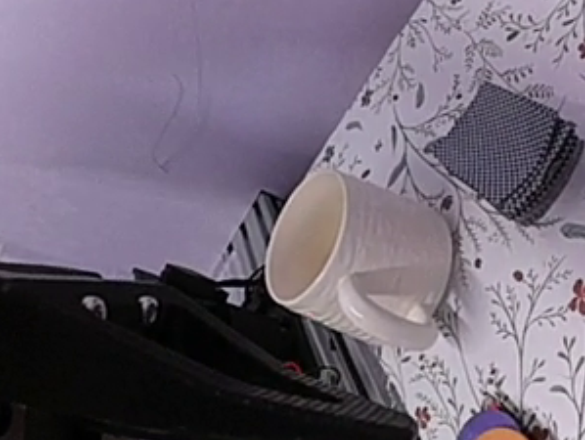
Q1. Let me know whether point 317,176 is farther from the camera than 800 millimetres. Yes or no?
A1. no

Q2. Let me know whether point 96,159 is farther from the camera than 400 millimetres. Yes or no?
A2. yes

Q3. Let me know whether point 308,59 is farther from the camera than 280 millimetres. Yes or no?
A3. yes

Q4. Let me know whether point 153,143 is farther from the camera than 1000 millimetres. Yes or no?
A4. no

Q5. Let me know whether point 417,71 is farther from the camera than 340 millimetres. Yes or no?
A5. yes

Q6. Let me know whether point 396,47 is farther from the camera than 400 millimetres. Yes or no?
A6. yes

